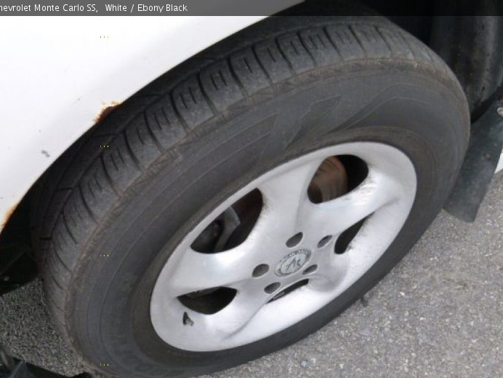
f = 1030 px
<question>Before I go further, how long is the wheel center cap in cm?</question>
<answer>6</answer>
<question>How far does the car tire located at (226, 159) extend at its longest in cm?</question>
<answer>60</answer>
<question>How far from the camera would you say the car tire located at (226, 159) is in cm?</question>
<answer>128</answer>
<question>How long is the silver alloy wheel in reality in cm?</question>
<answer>46</answer>
